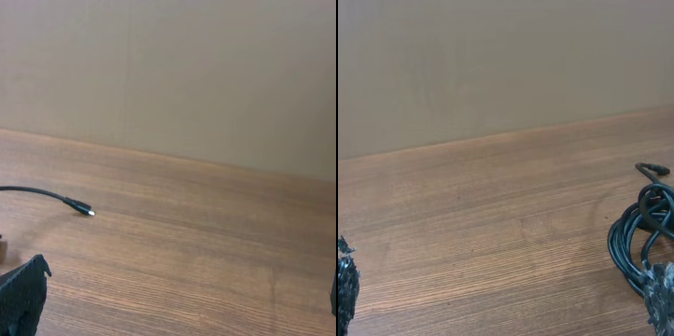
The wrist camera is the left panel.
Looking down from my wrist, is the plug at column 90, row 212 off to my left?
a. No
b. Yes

b

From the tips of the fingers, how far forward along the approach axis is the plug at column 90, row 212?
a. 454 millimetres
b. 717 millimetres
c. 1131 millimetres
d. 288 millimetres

d

